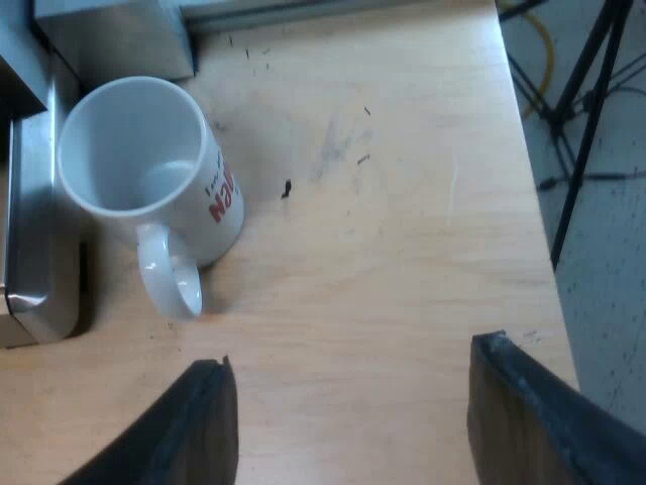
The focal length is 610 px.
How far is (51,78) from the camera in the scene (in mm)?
393

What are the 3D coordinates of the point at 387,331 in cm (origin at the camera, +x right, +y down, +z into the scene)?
(3.4, 4.9, 38.1)

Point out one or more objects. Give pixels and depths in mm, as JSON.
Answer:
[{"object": "slotted drip tray", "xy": [40, 253], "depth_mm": 357}, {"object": "pale wooden table", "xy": [404, 202], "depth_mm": 407}]

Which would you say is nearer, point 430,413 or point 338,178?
point 430,413

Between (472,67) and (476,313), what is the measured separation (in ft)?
0.57

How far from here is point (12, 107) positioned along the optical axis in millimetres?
375

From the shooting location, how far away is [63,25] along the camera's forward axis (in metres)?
0.38

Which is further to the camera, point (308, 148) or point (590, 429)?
point (308, 148)

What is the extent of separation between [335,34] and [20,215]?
0.24m

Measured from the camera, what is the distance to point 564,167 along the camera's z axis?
3.908 ft

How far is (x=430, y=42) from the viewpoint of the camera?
1.445 ft

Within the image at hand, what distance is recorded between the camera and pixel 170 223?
0.33m

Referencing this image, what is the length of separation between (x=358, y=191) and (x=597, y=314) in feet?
2.81

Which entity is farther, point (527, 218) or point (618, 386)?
point (618, 386)

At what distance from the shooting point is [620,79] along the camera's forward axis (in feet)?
4.11

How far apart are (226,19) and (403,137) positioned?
15.3 centimetres

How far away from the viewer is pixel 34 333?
370 mm

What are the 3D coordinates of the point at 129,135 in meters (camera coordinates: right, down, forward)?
(-0.120, -0.069, 0.367)
